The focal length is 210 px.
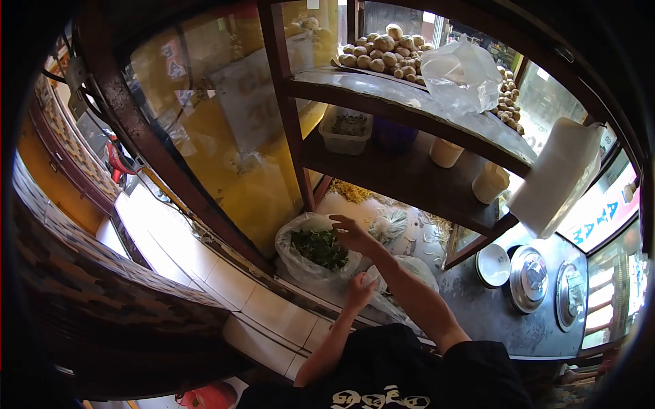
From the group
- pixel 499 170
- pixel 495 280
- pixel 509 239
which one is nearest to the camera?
pixel 499 170

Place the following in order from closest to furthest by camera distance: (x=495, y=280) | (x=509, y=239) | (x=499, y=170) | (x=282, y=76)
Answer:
(x=282, y=76) → (x=499, y=170) → (x=495, y=280) → (x=509, y=239)

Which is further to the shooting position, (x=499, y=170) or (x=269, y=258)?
(x=269, y=258)

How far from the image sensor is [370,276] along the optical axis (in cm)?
47.8

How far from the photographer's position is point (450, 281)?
0.61m

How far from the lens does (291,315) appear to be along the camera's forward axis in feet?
4.08

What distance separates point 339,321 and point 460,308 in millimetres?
438

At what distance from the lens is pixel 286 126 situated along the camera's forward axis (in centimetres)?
42.4

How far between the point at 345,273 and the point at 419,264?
0.20 m

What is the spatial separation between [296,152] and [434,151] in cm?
33.5

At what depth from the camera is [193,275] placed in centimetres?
130.3

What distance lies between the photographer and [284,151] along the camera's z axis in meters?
0.53

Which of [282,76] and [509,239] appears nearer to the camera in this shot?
[282,76]

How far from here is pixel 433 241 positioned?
0.69 m

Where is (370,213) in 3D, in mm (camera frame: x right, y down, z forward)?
(129, 23, 749)

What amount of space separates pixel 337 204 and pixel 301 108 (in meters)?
0.38

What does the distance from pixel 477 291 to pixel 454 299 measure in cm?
10.7

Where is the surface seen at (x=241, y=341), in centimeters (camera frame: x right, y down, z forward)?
(-58.2, 84.0, 101.7)

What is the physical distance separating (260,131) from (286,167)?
0.598ft

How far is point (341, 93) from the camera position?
0.972ft

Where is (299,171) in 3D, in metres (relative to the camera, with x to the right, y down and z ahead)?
(-0.093, -0.094, 0.549)

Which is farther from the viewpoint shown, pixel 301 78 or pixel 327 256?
pixel 327 256

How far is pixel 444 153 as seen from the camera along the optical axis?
430 mm
